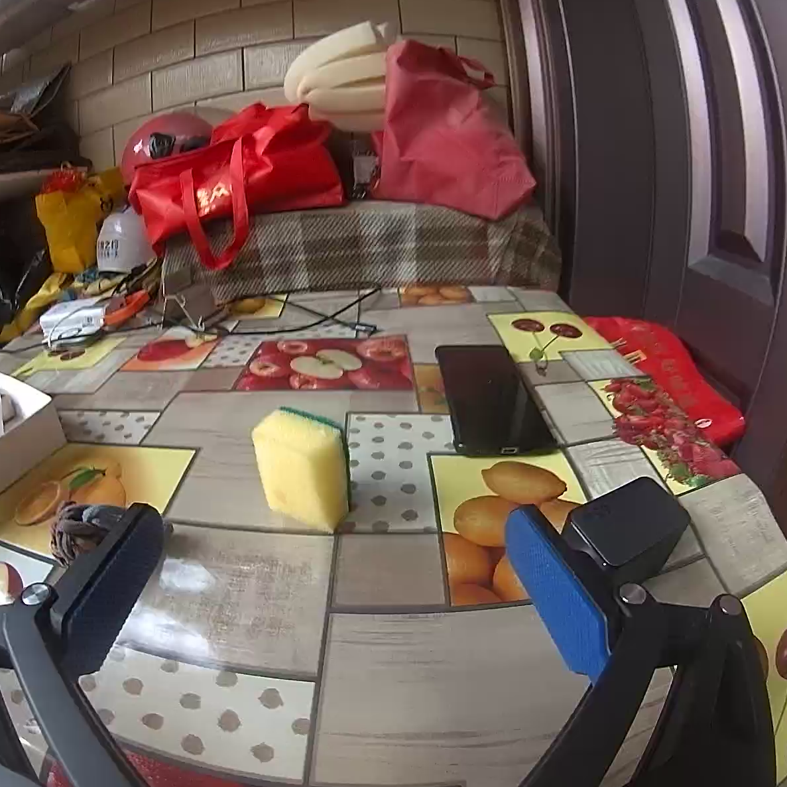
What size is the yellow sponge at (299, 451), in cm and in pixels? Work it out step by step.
Physical size ≈ 6.4 cm
Edges: (293, 409), (311, 527)
Size in pixels = √((311 − 293)² + (527 − 409)²) = 119 px
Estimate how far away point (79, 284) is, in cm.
86.3
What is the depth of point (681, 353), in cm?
48.8
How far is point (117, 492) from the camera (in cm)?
24.1
